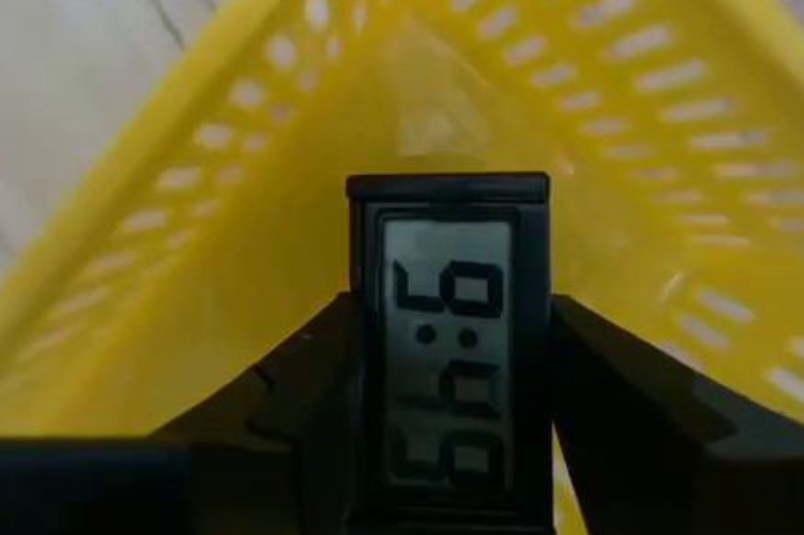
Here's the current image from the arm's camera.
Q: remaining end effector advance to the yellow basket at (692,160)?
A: Something like 0.007 m.
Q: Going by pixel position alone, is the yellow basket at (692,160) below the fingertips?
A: No.
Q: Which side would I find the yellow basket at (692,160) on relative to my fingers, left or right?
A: Going by the photo, right.
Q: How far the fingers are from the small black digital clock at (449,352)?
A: 0.015 m, roughly.
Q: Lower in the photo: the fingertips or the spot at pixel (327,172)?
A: The fingertips are lower in the photo.
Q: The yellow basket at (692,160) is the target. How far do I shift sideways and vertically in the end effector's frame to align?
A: Shift 0.042 m to the right and 0.028 m up.
